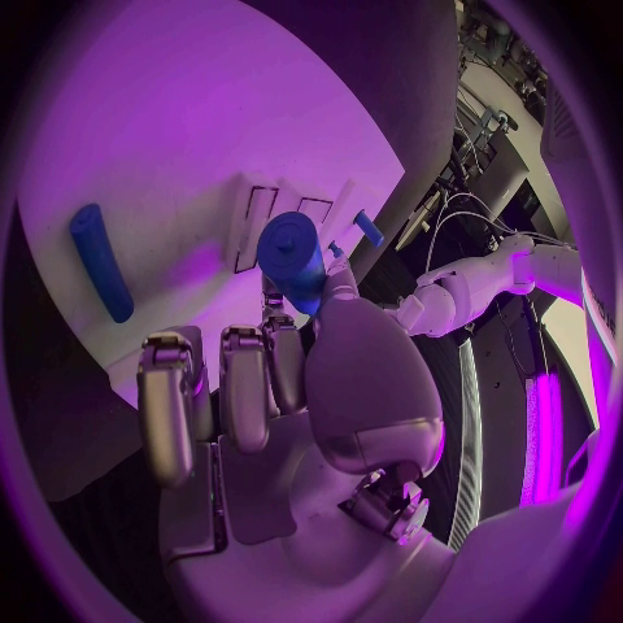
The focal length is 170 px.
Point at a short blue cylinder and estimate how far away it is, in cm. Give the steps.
Pixel: (369, 227)
Endpoints: (356, 214), (381, 243)
Span in pixels = sqrt((381 - 356)^2 + (243 - 214)^2) = 38 px
Physical span ≈ 4.2 cm
Distance from the camera = focal length * physical span / span in pixels = 170 * 4.2 / 38 = 18.8 cm
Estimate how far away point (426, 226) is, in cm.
149.4
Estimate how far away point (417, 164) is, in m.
0.253
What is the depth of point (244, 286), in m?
0.153
